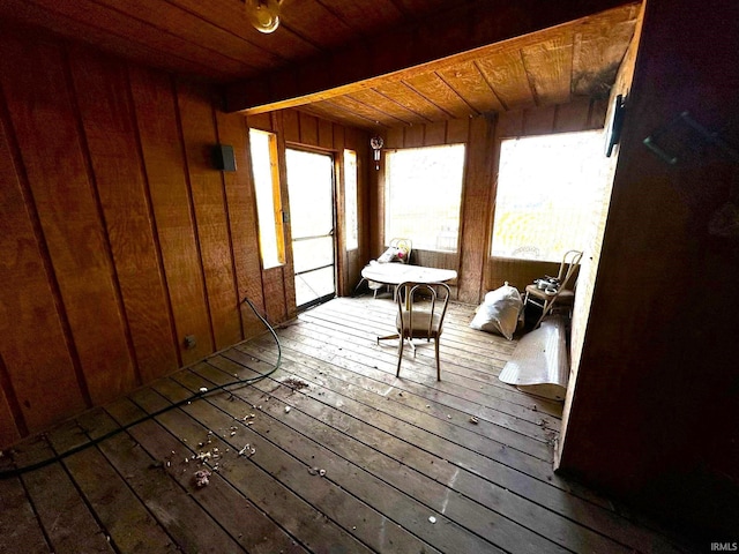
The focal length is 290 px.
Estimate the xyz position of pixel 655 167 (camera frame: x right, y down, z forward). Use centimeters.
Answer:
(107, -41, 108)

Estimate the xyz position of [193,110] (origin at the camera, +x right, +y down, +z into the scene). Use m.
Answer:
(-1.44, -1.37, 2.37)

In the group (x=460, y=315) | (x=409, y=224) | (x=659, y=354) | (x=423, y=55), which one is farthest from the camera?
(x=409, y=224)

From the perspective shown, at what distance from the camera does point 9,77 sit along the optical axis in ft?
5.16

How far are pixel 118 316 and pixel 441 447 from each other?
2.41 metres

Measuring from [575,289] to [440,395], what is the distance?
6.68 feet

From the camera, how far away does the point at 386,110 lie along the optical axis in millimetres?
3359

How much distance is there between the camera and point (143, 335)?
7.41ft

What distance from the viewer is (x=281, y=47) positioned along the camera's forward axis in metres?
1.84

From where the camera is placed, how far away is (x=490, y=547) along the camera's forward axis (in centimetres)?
122

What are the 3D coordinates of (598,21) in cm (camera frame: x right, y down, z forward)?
(101, -113, 128)

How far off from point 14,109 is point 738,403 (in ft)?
12.0

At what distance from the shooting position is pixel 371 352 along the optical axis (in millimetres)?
2799

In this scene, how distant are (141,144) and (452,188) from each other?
11.0 feet

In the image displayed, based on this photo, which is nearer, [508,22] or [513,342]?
[508,22]

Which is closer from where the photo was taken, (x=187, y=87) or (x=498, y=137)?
(x=187, y=87)

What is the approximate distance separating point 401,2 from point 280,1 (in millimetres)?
647

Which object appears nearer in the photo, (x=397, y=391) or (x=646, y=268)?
(x=646, y=268)

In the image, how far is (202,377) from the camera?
2.42 m

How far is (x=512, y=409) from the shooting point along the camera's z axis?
2.05 meters

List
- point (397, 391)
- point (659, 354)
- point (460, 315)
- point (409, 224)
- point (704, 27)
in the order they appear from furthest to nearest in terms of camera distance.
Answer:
point (409, 224), point (460, 315), point (397, 391), point (659, 354), point (704, 27)

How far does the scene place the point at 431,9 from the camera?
1493 mm

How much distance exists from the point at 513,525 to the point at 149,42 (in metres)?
3.25
